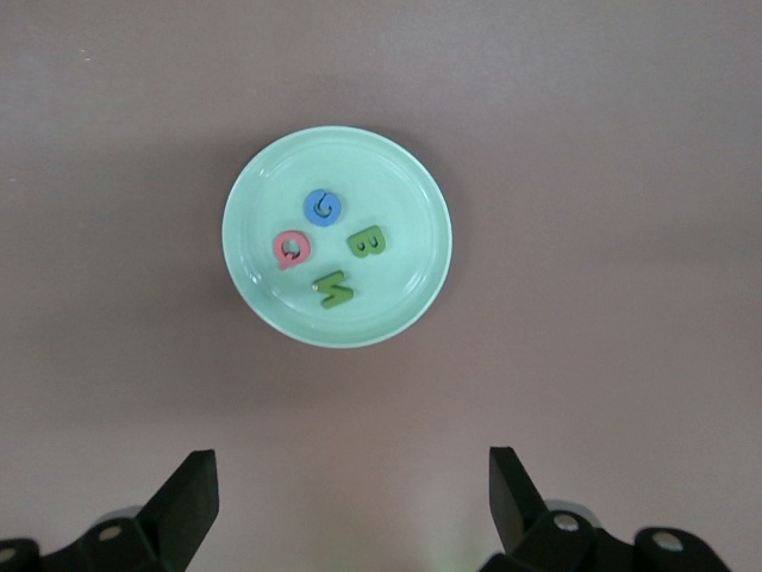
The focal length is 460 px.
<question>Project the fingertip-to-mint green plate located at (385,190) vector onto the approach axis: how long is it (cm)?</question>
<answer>25.4 cm</answer>
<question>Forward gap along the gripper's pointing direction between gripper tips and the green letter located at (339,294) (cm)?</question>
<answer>27.6 cm</answer>
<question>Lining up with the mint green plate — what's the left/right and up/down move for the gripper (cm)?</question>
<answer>1.5 cm right; 11.7 cm up</answer>
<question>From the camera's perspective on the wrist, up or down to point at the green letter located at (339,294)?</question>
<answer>up</answer>
